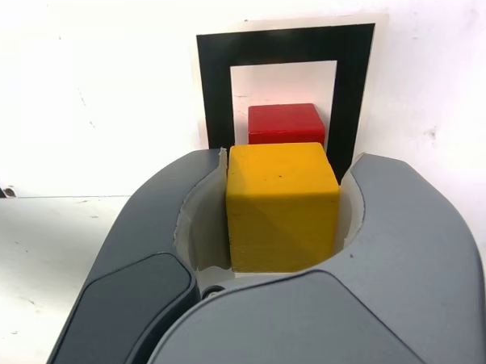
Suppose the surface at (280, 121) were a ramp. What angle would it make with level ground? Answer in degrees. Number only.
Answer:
90
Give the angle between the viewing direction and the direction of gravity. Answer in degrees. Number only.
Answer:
34
